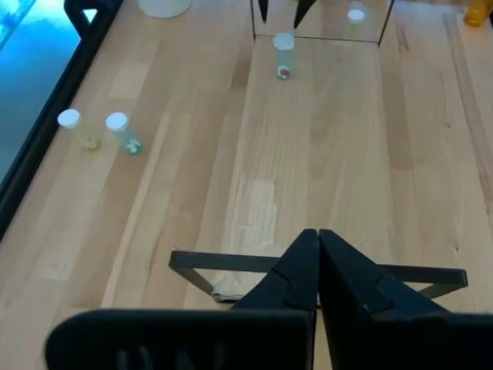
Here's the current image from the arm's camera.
L/R of the small bottle located at <117, 118> w.r.t. gripper: left
forward reach from fingertips to the small bottle located at <117, 118>: 32.9 cm
